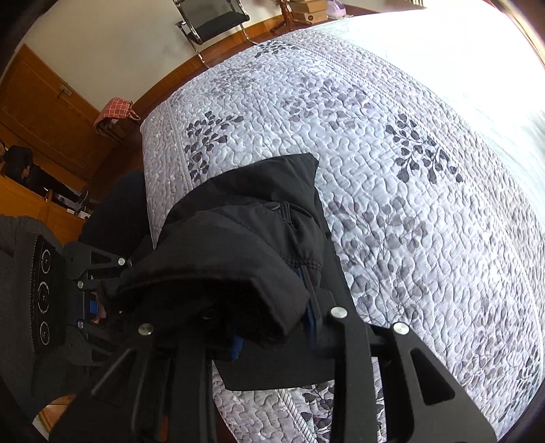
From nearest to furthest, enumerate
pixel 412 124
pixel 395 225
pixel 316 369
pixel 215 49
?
pixel 316 369, pixel 395 225, pixel 412 124, pixel 215 49

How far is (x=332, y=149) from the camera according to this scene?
361 millimetres

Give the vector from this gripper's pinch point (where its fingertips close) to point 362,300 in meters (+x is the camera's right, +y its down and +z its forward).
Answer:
(0.131, 0.077, 0.140)

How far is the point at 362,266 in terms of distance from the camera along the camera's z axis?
0.28 meters

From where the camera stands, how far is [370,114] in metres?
0.38

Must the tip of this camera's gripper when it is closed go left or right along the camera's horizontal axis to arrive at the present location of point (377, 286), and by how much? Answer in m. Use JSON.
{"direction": "right", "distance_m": 0.154}

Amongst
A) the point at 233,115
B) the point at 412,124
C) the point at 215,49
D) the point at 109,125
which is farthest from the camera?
the point at 215,49

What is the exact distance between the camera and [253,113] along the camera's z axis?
0.46 m

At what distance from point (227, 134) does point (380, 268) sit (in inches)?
16.73

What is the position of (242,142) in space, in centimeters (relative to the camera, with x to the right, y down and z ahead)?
(-6.6, -17.8, 42.9)

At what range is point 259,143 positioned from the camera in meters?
0.41

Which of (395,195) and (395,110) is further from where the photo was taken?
(395,110)

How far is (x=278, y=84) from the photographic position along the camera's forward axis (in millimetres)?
475

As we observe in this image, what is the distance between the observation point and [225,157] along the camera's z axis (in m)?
0.43

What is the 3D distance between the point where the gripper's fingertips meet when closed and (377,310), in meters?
0.22

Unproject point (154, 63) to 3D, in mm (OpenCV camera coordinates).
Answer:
(-1213, -1636, 1389)

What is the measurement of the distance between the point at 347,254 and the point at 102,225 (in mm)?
640

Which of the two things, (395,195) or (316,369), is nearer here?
(316,369)

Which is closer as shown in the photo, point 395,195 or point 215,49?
point 395,195

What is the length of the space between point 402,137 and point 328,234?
0.27m

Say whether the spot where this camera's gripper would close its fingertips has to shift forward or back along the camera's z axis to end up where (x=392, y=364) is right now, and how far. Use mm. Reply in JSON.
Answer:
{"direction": "back", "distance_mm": 74}

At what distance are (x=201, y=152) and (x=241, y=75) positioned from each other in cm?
32.2

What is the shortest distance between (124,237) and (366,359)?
0.61 metres

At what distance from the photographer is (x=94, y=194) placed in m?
1.71

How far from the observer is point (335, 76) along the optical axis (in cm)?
43.6

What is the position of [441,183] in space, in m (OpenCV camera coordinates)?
(0.313, -0.073, 0.286)

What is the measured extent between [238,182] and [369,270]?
0.784 feet
